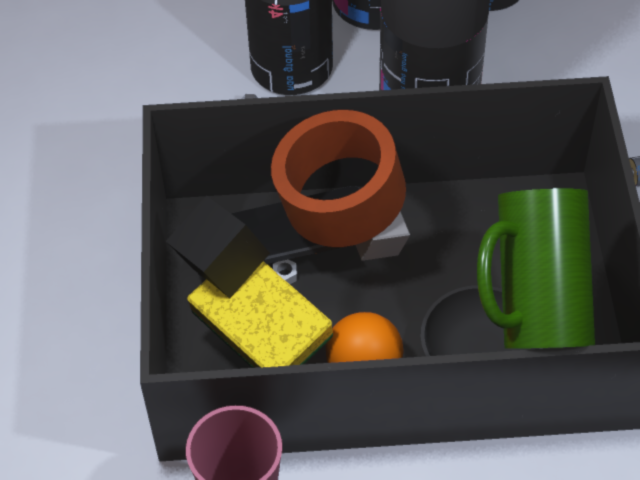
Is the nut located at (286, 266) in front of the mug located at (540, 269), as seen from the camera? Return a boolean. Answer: False
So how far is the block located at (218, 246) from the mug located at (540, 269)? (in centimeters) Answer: Approximately 23.9 cm.
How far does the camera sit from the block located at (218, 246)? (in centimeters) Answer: The camera is 107.2 cm from the block located at (218, 246).
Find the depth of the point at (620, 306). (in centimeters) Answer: I'd say 115.6 cm.
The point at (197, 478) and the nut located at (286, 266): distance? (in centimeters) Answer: Roughly 26.5 cm in a straight line.
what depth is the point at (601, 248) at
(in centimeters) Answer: Maybe 121.3 cm.
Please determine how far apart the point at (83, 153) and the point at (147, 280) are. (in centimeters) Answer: 26.6 cm
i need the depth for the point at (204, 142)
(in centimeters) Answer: Maybe 119.8 cm.
